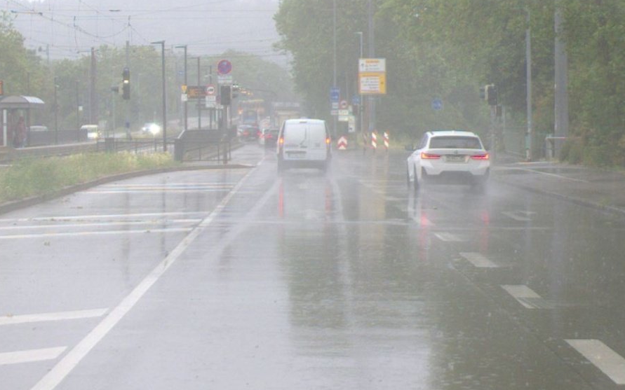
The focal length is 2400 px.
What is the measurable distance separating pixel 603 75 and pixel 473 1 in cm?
116

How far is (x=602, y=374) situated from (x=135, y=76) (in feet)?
14.0

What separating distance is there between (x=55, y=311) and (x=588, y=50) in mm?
4726

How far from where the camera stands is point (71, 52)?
18576mm

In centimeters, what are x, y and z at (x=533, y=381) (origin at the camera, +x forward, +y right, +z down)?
(1857, 171, 143)

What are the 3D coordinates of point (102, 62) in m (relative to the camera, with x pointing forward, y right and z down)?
(18.79, -1.65, -1.03)

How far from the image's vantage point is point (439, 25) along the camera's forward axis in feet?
61.0

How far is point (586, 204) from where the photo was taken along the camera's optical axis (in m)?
18.6

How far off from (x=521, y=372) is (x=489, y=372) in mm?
253

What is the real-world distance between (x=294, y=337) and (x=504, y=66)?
2.65 meters

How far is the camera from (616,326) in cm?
1857

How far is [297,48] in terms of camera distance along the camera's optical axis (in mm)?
18645

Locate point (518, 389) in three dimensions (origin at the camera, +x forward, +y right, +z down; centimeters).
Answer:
(1860, 159, 150)

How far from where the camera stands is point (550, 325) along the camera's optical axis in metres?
18.6

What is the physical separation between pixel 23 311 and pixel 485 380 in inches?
146

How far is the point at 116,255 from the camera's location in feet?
61.9

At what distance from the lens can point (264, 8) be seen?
18636 millimetres

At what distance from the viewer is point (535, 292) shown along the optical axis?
18452 millimetres
